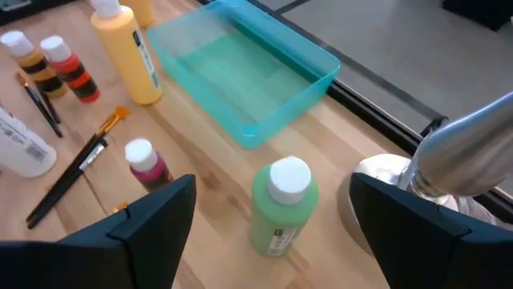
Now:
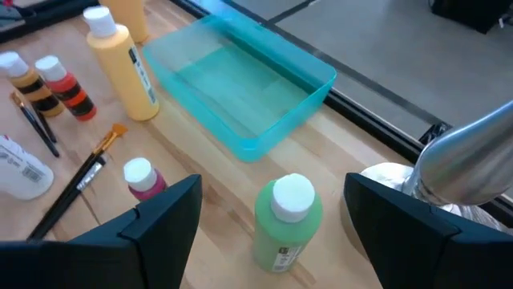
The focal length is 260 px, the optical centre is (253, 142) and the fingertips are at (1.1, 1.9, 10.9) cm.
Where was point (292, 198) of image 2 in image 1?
[289, 179]
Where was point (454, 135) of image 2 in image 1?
[454, 125]
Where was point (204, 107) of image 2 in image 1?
[207, 92]
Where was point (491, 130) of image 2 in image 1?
[491, 121]
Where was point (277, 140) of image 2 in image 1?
[278, 127]
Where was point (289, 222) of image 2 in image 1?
[285, 204]
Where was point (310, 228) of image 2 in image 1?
[306, 210]
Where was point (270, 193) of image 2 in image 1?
[267, 175]
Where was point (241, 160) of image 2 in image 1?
[241, 146]
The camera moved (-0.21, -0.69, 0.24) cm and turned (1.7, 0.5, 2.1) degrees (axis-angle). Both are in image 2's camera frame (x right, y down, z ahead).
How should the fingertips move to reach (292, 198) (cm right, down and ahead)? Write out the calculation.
Same point in image 1: (289, 179)
Lens distortion: small
With the camera's turn undone = (289, 179) rotated by (-1.7, -0.5, -2.1) degrees = (288, 186)
Shift in y = 186 − 198 = -12 px
Pixels from centre = 186 − 142 = 44 px
Depth = (focal length × move down − pixels from centre × move ahead) / shift = (260 × (-0.69) − 44 × 0.24) / (-12) = (-179.4 − 10.56) / (-12) = -189.96 / (-12) = 15.8 cm
Right of the camera = (x − centre x) × depth / focal length = (292 − 253) × 15.8 / 260 = 2.4 cm
Down from the camera = (y − centre y) × depth / focal length = (198 − 142) × 15.8 / 260 = 3.4 cm
From the fingertips = (right, down, depth) − fingertips = (2.4, 3.4, 15.8) − (1.1, 1.9, 10.9) = (1.3, 1.5, 4.9) cm
Between the fingers? no
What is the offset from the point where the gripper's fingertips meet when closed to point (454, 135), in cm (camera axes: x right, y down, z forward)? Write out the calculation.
Same point in image 1: (454, 125)
Lens distortion: small
With the camera's turn undone = (454, 125) rotated by (-1.7, -0.5, -2.1) degrees = (449, 126)
Shift in y = 126 − 135 = -9 px, too small to triangulate
Estimated depth ≈ 19.6 cm
Right of the camera ≈ 15.4 cm
Down from the camera ≈ -0.5 cm
From the fingertips = (right, down, depth) − fingertips = (15.4, -0.5, 19.6) − (1.1, 1.9, 10.9) = (14.3, -2.4, 8.7) cm
Between the fingers? no
